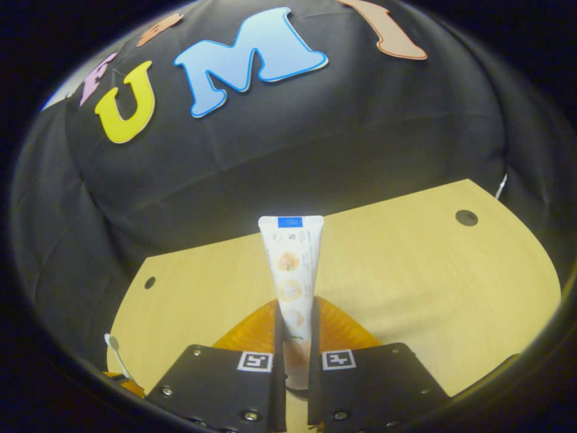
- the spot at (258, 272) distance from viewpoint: 362 mm
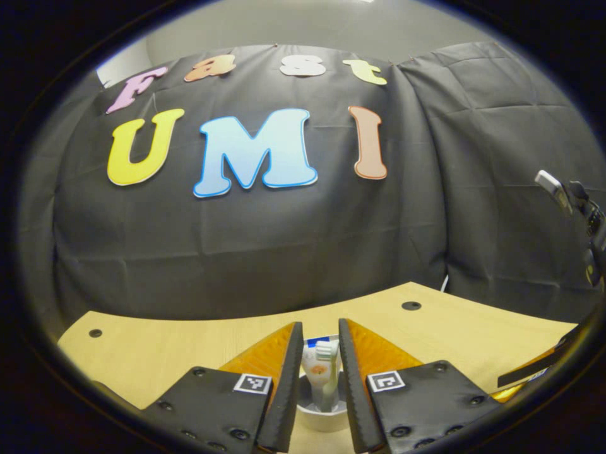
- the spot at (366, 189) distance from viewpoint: 755 mm
